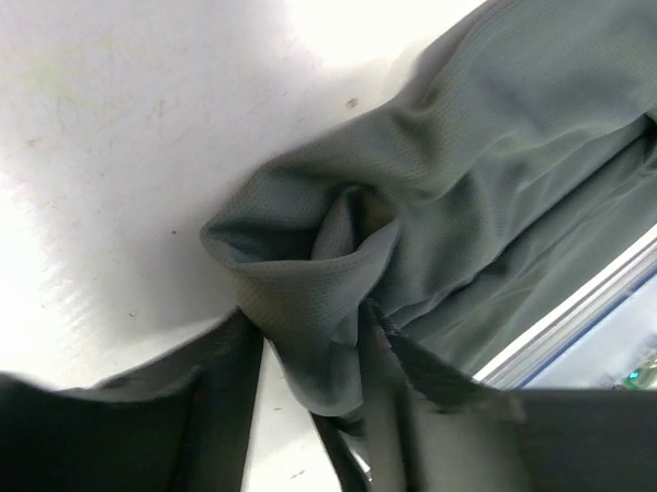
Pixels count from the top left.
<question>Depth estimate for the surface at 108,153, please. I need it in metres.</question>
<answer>About 0.096 metres.</answer>
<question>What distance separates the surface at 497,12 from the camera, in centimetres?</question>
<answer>I'd say 12.7 centimetres.</answer>
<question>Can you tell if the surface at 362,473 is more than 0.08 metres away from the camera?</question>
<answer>yes</answer>
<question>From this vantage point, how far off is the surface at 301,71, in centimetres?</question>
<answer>Its depth is about 11.0 centimetres.</answer>
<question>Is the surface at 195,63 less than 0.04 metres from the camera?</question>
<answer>no</answer>
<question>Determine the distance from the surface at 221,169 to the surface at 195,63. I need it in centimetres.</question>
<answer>It comes to 2.7 centimetres.</answer>
